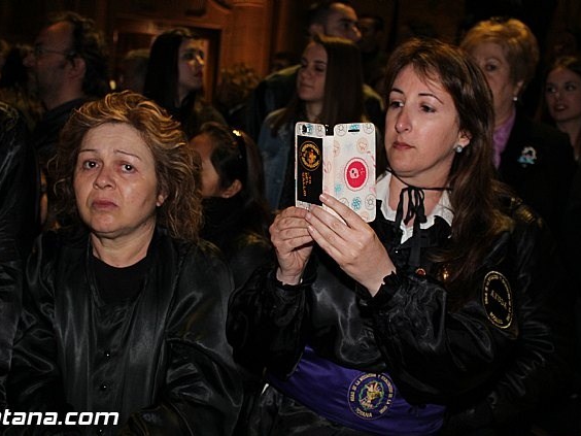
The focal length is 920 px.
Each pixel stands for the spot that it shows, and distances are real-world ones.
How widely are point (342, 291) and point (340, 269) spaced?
72mm

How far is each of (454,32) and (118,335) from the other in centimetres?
620

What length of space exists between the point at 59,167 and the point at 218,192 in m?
0.94

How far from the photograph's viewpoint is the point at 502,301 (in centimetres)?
283

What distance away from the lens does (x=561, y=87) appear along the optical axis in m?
5.91

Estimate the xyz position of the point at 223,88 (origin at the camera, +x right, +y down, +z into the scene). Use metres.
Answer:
(-0.56, -1.08, 7.65)

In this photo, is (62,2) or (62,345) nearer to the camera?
(62,345)

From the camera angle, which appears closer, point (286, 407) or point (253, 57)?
point (286, 407)

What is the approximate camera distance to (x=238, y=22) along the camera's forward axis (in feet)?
23.4

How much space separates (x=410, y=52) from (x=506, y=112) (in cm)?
187

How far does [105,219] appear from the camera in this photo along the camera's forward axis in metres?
3.09

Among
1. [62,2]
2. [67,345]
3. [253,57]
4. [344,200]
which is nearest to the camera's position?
[344,200]

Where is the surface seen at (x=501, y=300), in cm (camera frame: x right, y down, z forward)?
(65, 25, 283)

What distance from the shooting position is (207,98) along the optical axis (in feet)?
26.7

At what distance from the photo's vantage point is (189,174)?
3.38 meters

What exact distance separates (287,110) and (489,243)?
2.83m

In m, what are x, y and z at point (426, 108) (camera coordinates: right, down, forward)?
(0.44, -0.35, 2.93)

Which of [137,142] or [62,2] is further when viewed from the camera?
[62,2]

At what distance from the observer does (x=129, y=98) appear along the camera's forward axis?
132 inches

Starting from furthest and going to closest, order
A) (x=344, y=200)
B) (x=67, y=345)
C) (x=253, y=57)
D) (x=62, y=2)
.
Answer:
(x=253, y=57) > (x=62, y=2) > (x=67, y=345) > (x=344, y=200)

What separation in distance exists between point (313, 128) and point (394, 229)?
53 cm

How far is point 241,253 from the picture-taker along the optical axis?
12.6ft

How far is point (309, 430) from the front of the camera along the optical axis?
2879mm
